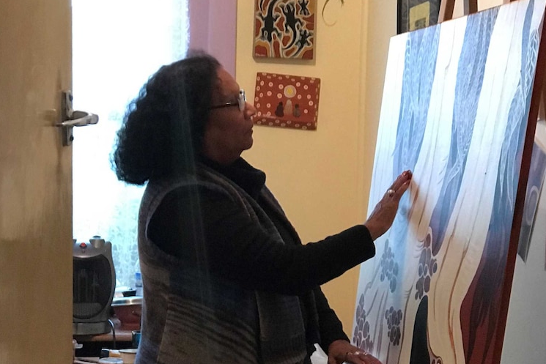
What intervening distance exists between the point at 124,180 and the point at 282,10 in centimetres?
145

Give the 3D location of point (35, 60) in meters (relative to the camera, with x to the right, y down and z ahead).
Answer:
(-0.35, -0.18, 1.06)

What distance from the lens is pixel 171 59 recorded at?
8.81ft

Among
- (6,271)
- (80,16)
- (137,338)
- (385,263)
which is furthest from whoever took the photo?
(80,16)

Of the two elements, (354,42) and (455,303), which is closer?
(455,303)

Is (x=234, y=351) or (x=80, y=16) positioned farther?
(x=80, y=16)

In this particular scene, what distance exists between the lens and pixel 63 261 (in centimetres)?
120

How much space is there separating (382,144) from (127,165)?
1.99 ft

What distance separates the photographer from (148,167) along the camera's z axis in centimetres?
141

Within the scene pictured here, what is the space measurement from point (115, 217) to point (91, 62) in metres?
0.58

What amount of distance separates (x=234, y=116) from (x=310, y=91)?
1344 millimetres

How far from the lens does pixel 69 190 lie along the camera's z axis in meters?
1.26

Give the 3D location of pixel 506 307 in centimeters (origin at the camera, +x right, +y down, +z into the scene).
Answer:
(36, 19, 111)

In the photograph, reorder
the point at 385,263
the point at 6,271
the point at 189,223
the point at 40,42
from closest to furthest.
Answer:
the point at 6,271, the point at 40,42, the point at 189,223, the point at 385,263

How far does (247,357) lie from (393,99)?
684 mm

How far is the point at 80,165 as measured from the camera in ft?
8.78

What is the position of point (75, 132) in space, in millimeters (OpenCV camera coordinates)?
(-717, -181, 2637)

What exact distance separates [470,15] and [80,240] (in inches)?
69.4

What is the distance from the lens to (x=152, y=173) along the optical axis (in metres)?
1.42

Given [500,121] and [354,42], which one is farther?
[354,42]

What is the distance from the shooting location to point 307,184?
9.15 ft

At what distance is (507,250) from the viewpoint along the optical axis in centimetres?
110

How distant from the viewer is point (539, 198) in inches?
55.4
